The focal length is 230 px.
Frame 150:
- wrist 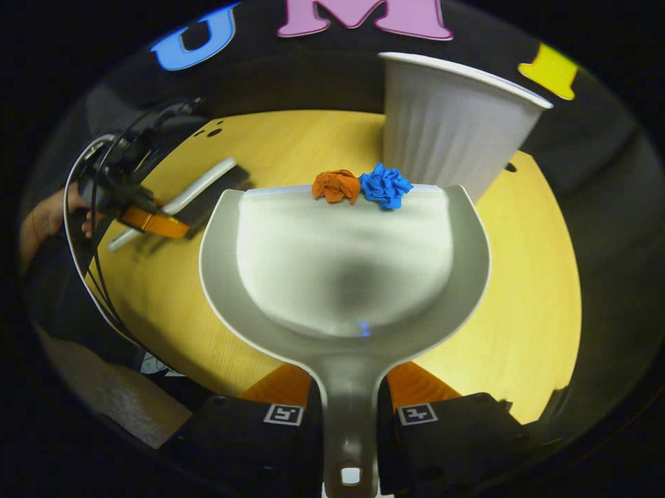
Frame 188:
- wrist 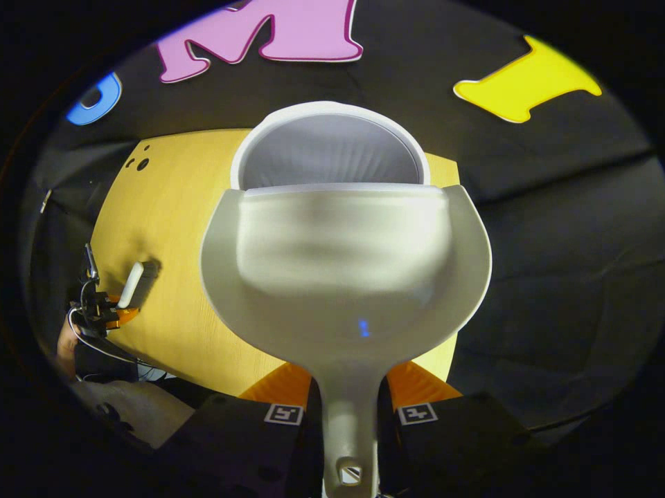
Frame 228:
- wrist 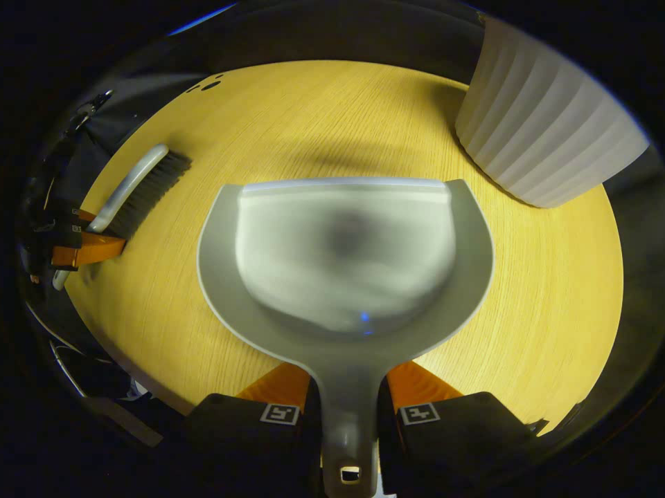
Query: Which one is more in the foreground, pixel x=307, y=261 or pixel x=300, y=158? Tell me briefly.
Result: Pixel x=307, y=261, it seems.
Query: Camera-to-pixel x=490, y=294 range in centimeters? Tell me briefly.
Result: Roughly 15.0 centimetres from the viewpoint.
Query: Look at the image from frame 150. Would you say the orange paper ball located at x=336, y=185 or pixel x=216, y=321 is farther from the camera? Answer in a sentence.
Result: Pixel x=216, y=321 is farther.
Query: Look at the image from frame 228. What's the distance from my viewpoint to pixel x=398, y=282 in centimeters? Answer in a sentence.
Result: I'd say 15.4 centimetres.
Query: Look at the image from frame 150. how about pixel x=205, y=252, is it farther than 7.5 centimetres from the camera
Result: Yes.
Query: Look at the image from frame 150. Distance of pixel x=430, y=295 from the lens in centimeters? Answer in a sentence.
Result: Its depth is about 15.2 centimetres.
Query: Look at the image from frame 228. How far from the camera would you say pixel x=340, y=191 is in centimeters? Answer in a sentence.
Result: It's about 16.8 centimetres away.
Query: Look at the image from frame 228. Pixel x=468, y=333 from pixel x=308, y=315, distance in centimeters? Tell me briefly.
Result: Best guess: 13.0 centimetres.
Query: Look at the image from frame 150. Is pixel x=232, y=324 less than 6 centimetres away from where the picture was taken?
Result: No.
